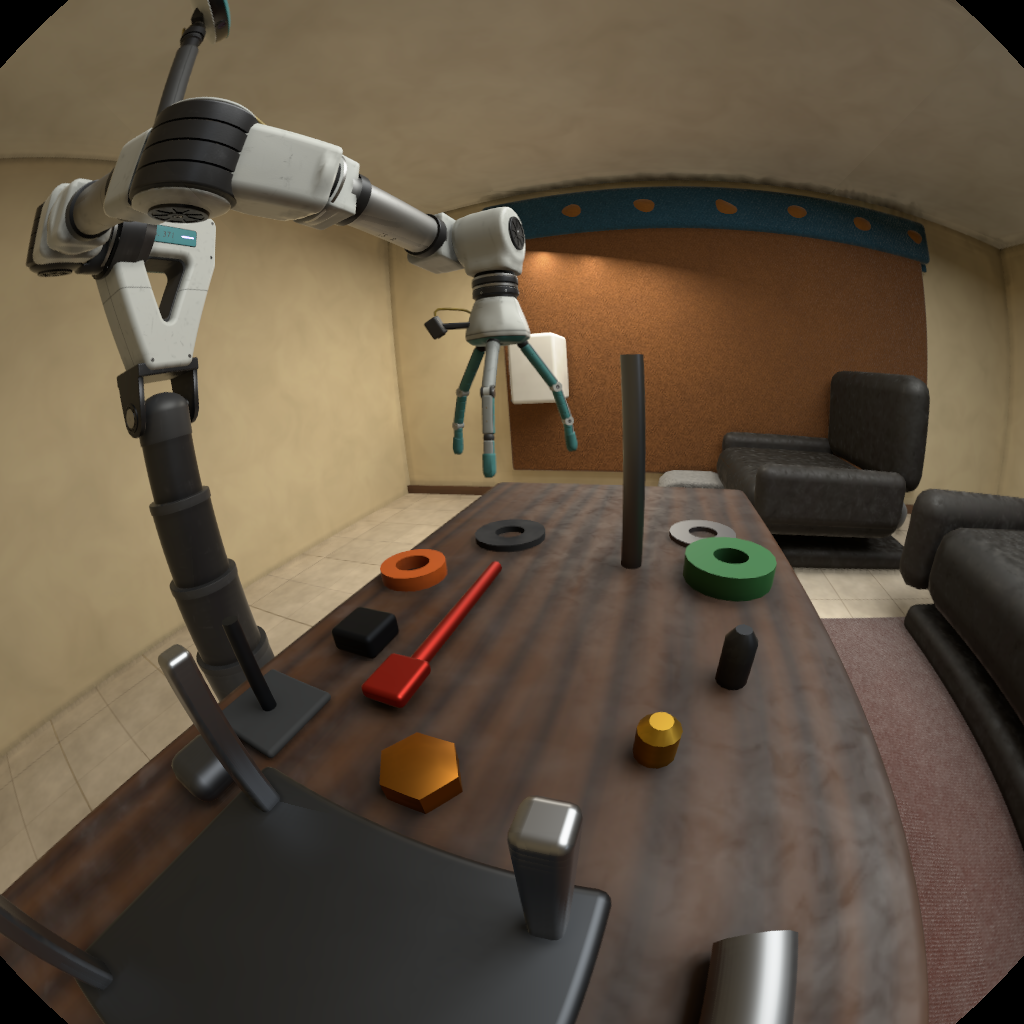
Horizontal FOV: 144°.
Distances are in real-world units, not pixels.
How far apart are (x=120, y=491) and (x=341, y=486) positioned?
1808 millimetres

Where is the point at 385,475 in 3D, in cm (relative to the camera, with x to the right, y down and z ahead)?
(-116.9, -33.7, 364.1)

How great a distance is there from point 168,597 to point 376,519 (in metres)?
1.860

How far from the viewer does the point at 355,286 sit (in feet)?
9.685

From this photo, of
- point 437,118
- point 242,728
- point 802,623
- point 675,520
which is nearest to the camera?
point 242,728

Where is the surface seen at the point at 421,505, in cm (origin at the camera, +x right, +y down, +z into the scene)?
(-80.9, -5.8, 359.0)

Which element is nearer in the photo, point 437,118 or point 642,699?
point 642,699

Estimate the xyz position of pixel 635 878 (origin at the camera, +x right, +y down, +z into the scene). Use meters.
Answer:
(0.064, 0.190, 0.144)

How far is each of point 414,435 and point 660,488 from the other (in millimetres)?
3373

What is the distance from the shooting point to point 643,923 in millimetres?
118

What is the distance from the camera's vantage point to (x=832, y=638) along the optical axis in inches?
51.37

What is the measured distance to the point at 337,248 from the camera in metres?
2.656

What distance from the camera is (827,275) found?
2074 millimetres

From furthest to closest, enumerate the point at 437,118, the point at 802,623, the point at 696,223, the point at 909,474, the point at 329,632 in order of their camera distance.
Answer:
the point at 696,223, the point at 437,118, the point at 909,474, the point at 329,632, the point at 802,623

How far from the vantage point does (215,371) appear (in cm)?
188.2

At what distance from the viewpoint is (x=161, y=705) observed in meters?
1.153

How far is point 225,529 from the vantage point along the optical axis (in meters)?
2.061

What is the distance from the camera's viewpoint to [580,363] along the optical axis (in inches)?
118.05

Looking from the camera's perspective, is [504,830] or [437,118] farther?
[437,118]

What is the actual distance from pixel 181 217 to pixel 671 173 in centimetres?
344.4

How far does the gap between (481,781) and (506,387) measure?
340.3 cm

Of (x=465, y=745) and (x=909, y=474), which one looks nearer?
(x=465, y=745)

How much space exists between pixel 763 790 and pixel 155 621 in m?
2.547
